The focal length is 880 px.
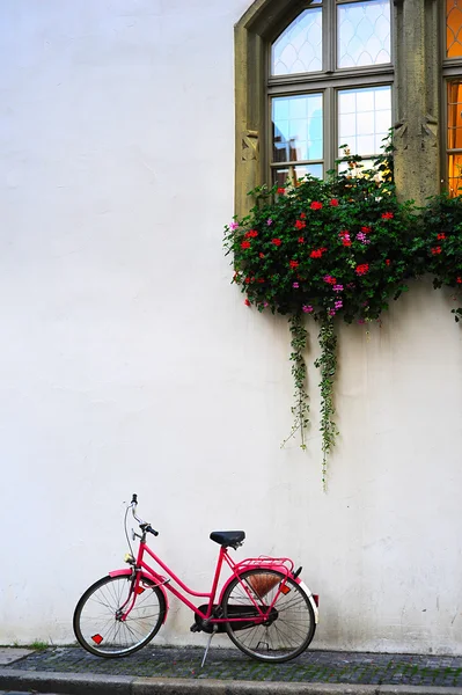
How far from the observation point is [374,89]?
7.50 meters

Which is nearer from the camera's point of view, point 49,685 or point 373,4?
point 49,685

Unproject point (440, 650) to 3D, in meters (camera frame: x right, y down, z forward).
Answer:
(1.61, 2.32, 6.73)

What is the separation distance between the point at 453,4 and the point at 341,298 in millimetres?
2735

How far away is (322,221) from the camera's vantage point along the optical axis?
22.4 feet

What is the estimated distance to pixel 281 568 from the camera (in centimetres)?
674

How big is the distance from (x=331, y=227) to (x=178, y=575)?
3107mm

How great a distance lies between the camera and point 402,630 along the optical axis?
6809 mm

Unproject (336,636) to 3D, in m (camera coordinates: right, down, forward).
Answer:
(0.83, 2.28, 6.93)

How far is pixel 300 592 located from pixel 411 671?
0.96 m

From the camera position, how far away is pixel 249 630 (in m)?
6.93

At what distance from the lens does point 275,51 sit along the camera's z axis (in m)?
7.78

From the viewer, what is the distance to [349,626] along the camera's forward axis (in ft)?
22.7

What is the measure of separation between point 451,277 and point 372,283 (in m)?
0.59

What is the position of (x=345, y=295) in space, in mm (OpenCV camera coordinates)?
(901, -405, 6887)

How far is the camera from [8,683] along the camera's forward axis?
6.44 metres

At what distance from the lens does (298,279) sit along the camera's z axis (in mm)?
6898

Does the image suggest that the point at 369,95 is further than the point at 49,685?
Yes

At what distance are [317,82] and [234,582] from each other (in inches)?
168

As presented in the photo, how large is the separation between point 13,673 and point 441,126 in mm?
5467
